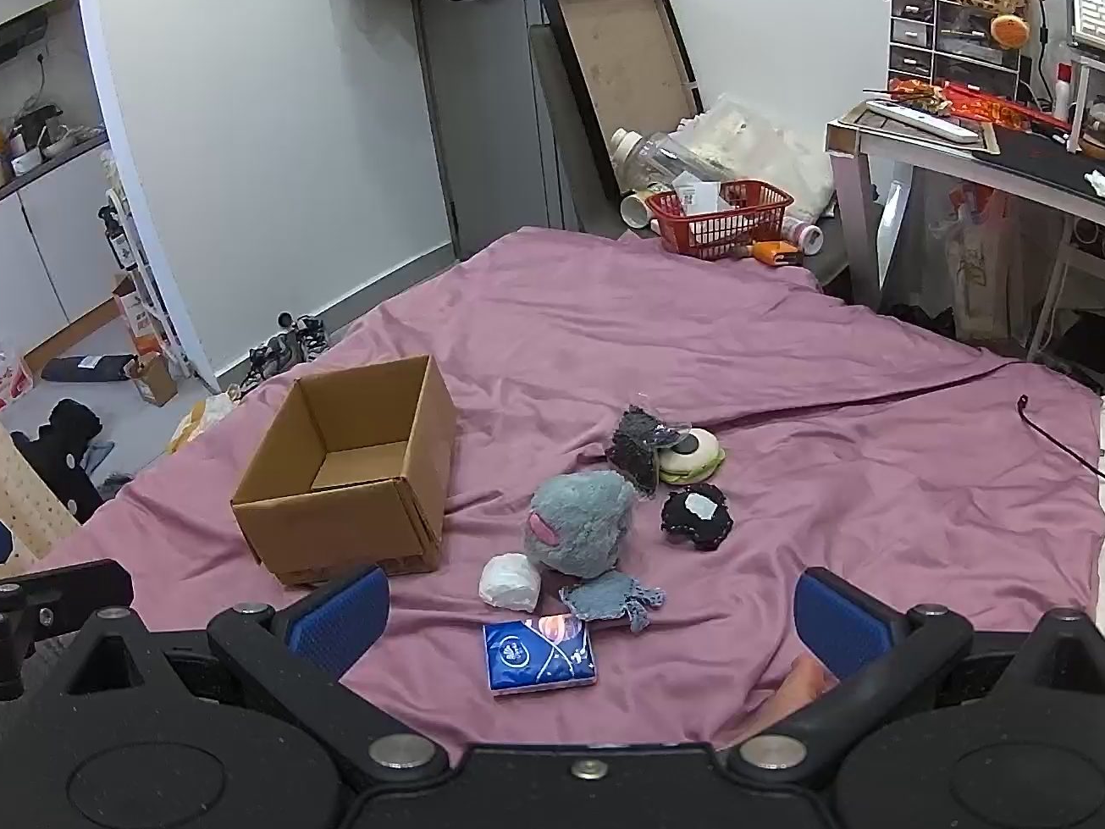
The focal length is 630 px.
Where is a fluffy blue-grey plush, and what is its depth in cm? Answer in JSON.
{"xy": [588, 507], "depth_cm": 41.6}
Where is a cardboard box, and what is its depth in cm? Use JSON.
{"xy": [361, 511], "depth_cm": 43.9}
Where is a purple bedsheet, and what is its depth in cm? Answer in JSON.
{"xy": [926, 495], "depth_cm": 48.1}
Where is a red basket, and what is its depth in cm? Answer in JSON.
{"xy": [729, 228], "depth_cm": 88.6}
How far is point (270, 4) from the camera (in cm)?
121.2
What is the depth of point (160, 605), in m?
0.486
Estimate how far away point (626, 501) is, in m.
0.440
